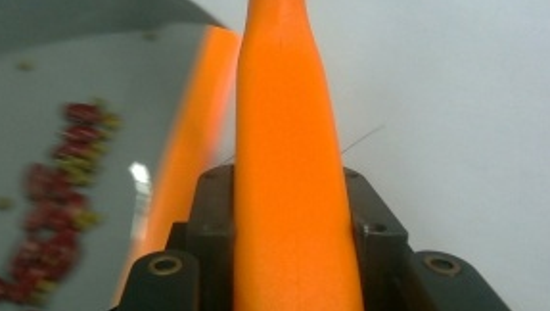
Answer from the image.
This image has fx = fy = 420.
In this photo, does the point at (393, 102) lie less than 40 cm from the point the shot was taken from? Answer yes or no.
yes
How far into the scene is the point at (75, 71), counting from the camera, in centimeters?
approx. 19.1 cm
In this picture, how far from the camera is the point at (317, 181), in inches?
approx. 3.4 in
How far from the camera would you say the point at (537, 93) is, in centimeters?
approx. 19.8 cm
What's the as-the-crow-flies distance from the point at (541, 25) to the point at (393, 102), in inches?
approx. 3.8 in
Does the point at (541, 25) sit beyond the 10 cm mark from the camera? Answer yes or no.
yes
